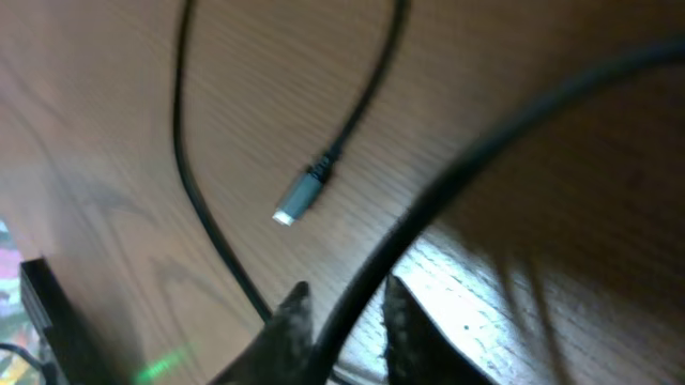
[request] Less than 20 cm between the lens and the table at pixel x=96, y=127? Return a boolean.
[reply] false
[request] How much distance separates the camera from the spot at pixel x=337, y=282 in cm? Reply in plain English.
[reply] About 14.6 cm from the camera.
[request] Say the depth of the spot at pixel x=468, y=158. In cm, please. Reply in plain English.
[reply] I'd say 10.9 cm.
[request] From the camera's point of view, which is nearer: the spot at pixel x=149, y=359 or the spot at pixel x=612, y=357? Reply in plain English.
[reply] Going with the spot at pixel x=612, y=357.
